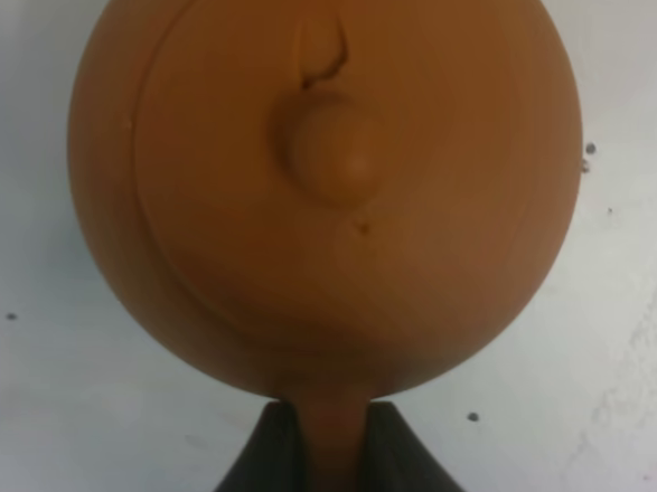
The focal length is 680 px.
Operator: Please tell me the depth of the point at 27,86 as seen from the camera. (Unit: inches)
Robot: roughly 6.9 in
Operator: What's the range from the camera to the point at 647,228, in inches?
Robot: roughly 7.7 in
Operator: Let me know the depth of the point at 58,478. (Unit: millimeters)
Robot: roughly 206 mm
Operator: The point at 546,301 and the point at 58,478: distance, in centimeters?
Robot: roughly 15.5 cm
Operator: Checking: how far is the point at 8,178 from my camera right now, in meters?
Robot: roughly 0.181 m
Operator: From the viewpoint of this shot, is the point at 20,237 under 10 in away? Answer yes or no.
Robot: yes
